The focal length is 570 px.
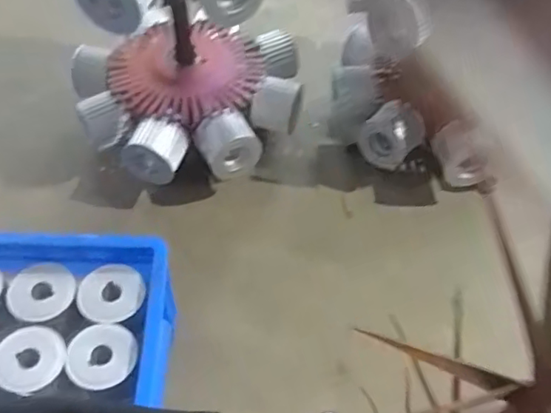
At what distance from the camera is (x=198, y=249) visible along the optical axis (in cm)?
83.1

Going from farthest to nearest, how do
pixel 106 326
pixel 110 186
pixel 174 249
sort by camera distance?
pixel 110 186, pixel 174 249, pixel 106 326

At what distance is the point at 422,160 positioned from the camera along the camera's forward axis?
95.5cm

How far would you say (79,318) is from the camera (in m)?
0.632

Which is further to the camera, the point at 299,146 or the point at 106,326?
the point at 299,146

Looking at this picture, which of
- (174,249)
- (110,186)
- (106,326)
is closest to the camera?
(106,326)

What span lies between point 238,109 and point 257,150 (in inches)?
2.38

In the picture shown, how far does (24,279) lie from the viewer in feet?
2.170

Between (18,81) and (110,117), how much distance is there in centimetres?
36.8

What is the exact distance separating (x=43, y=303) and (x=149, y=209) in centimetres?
27.7

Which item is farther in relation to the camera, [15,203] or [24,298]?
[15,203]

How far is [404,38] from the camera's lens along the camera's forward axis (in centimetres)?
74.5

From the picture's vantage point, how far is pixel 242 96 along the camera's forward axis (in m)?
0.856

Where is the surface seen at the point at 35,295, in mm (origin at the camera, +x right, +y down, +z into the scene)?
(-280, 105, 652)

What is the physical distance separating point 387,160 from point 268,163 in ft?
0.618

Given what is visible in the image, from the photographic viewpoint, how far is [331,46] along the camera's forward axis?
3.804 feet

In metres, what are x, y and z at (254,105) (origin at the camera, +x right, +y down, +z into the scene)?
(-0.031, -0.138, 0.842)

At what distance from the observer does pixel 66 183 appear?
91.8 centimetres

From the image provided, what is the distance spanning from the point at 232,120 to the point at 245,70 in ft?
0.365

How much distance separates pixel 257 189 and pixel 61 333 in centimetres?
39.5

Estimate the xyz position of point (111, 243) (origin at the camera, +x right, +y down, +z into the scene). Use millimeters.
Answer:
(-193, 45, 668)

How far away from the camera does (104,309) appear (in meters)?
0.637
